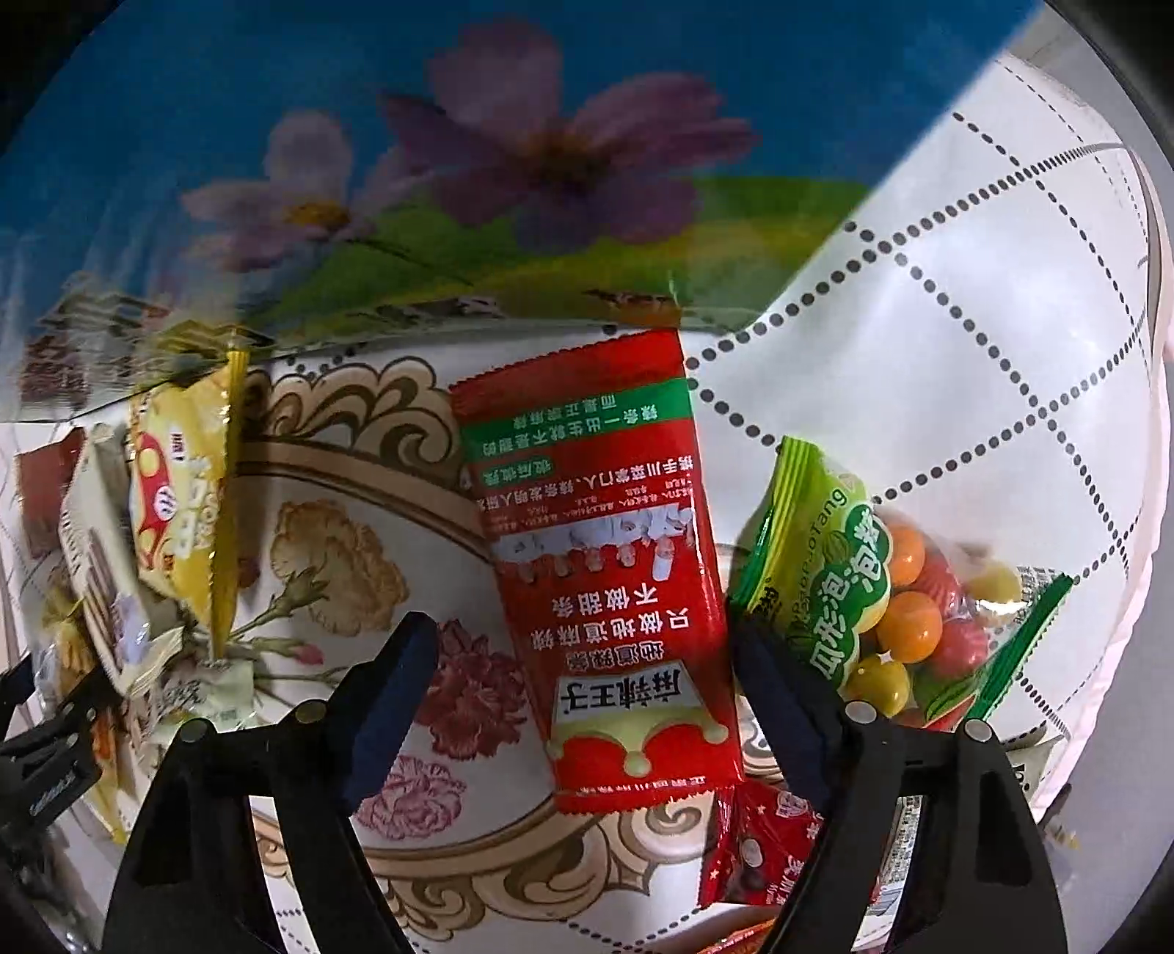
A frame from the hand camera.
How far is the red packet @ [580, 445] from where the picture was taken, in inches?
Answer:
3.9 inches, roughly.
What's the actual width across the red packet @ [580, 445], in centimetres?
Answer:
It's about 4.9 centimetres across.
